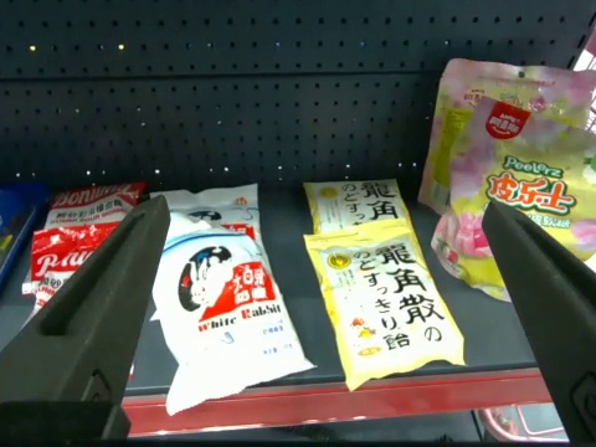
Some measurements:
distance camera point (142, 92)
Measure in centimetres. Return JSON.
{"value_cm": 41.9}
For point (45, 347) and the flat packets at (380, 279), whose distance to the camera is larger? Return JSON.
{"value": "flat packets at (380, 279)"}
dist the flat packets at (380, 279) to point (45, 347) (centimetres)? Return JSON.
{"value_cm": 34.1}
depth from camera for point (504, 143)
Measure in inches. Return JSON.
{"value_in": 13.9}
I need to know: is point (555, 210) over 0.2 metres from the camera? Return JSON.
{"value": true}
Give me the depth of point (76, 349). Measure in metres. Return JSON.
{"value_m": 0.074}
